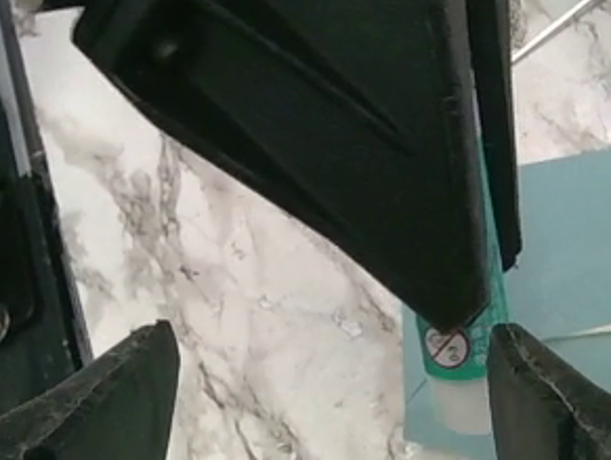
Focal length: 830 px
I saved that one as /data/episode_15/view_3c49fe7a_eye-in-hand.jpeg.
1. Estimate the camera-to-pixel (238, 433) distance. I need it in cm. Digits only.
42.7
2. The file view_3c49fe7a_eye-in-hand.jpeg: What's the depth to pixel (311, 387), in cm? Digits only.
41.4
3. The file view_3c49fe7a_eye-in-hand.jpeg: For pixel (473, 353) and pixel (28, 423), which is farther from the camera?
pixel (473, 353)
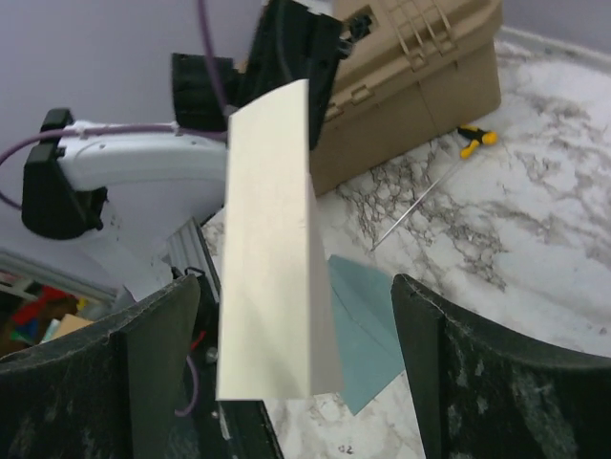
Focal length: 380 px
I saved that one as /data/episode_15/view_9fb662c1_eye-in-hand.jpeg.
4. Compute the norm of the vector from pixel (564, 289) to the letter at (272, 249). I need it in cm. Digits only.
40.1
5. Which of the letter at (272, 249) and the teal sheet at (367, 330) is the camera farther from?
teal sheet
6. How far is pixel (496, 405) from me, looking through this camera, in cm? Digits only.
6.6
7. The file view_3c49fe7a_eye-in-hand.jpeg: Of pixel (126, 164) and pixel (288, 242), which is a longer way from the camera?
pixel (126, 164)
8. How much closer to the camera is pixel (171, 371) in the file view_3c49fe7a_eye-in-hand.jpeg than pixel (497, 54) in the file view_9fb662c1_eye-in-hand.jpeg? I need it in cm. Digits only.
52.3
